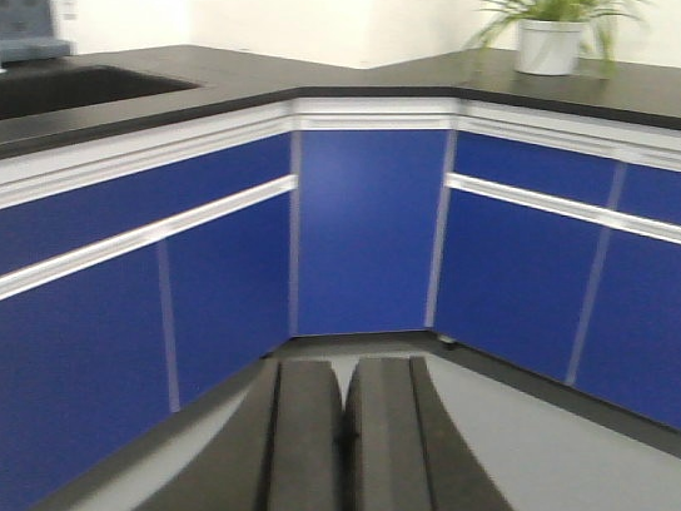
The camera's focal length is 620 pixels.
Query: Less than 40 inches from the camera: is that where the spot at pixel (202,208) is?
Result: No
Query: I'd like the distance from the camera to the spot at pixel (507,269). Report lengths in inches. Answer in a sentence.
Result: Seen from the camera, the spot at pixel (507,269) lies at a depth of 60.5 inches.
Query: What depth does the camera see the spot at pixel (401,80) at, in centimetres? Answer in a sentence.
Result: The spot at pixel (401,80) has a depth from the camera of 147.3 centimetres.
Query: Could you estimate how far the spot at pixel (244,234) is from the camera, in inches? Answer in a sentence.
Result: Along the camera's viewing axis, the spot at pixel (244,234) is 55.2 inches out.
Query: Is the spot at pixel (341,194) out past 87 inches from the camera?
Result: No
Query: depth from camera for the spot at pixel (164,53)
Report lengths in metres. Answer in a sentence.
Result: The z-distance from the camera to the spot at pixel (164,53) is 1.709 metres.
